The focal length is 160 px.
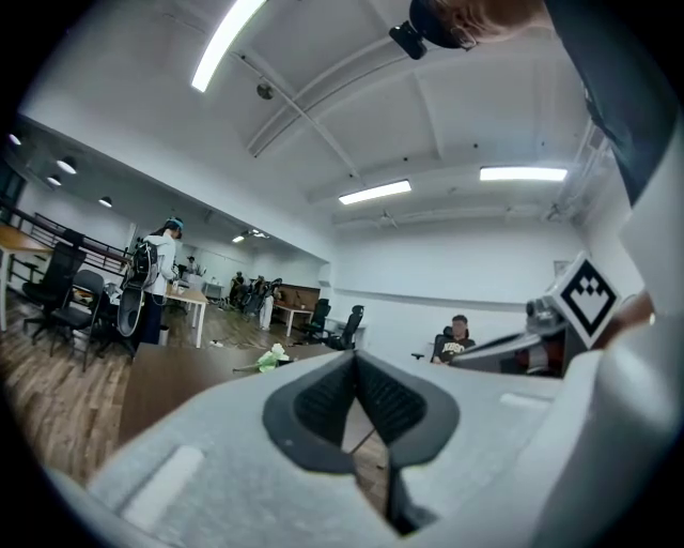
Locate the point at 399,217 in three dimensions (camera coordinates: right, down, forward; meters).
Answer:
(1.092, -1.157, 3.296)

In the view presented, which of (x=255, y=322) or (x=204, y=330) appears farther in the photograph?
(x=255, y=322)

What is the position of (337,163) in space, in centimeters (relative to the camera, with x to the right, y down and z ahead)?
(-20.4, -197.0, 261.2)

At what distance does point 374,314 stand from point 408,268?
1.291 m

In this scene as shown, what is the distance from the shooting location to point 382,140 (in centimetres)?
203.8

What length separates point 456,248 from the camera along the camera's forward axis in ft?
9.449

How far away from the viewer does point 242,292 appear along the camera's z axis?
519.2cm

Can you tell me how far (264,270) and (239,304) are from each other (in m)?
1.575

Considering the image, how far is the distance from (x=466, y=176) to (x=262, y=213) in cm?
369.2

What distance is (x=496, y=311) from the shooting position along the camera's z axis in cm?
231.1

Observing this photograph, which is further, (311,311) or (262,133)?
(311,311)

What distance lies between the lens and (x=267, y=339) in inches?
125.83

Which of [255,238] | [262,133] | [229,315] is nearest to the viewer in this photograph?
[262,133]

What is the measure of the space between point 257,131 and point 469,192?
3.954m

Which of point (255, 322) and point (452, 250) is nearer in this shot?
point (452, 250)

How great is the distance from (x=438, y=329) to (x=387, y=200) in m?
2.861

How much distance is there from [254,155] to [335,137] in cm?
159.4

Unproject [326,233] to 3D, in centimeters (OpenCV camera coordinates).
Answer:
(-58.3, -100.4, 421.1)

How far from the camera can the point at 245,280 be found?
5.336m

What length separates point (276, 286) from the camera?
4342 millimetres

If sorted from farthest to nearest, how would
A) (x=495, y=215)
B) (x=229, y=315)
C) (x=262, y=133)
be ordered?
(x=229, y=315) → (x=495, y=215) → (x=262, y=133)

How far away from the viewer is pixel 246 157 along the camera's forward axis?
2.328 metres

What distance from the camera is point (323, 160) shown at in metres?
2.587
